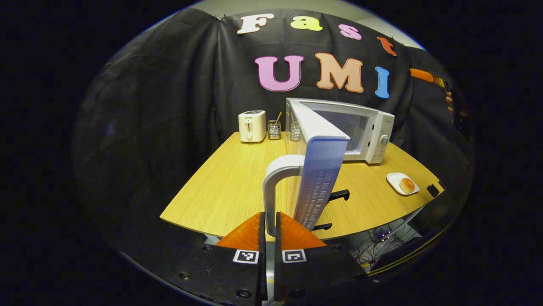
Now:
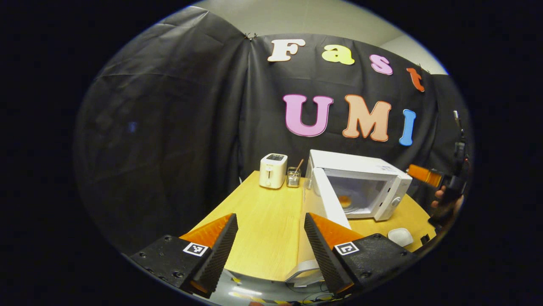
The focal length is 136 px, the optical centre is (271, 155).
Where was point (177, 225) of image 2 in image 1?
[163, 201]
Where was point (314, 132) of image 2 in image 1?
[289, 87]
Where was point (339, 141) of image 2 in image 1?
[315, 93]
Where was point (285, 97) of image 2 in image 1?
[256, 60]
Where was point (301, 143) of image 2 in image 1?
[277, 98]
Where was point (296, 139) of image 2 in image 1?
[271, 95]
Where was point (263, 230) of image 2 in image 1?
[251, 180]
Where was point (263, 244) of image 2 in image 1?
[254, 193]
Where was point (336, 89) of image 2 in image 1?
[306, 49]
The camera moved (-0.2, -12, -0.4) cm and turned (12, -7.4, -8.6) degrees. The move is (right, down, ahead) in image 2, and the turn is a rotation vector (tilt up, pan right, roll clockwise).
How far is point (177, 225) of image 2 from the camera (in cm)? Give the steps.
Match in image 1: (163, 201)
Lens distortion: too large to triangulate
Estimated depth ≈ 44.2 cm
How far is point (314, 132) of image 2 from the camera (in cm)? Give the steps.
Match in image 1: (289, 87)
Lens distortion: too large to triangulate
Estimated depth ≈ 80.5 cm
